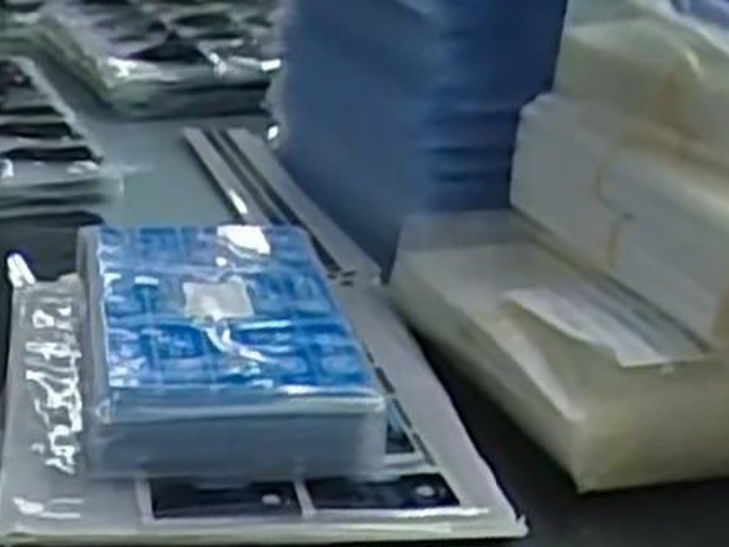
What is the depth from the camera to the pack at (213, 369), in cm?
58.3
